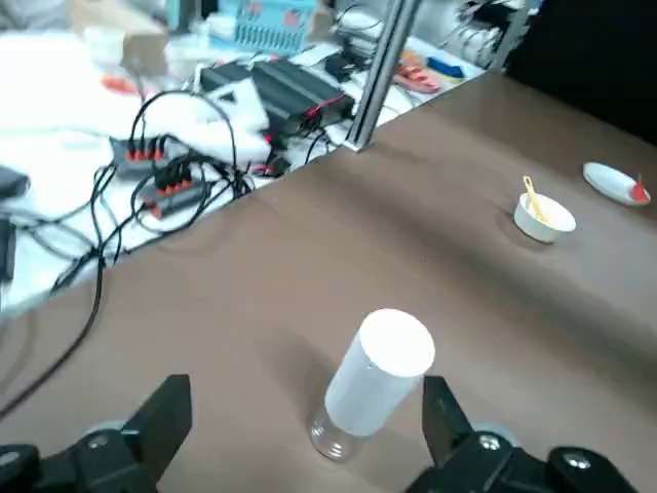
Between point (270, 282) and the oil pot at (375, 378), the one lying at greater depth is point (270, 282).
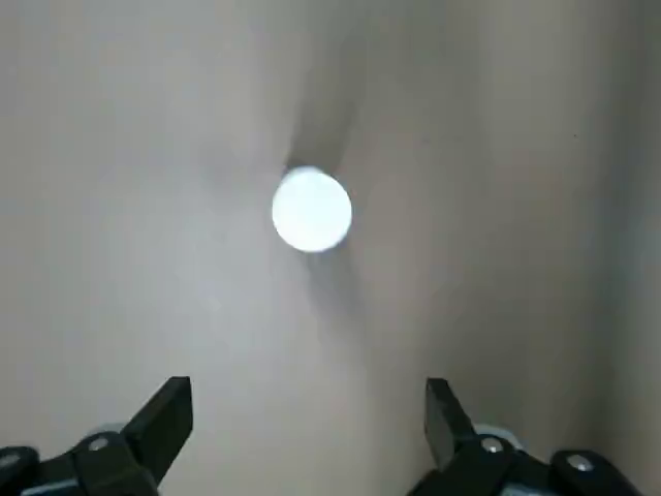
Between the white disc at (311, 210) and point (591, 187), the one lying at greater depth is point (591, 187).
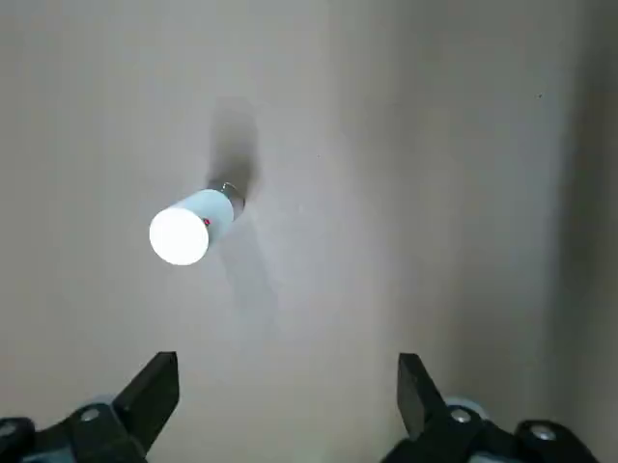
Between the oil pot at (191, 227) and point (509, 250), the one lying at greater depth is point (509, 250).
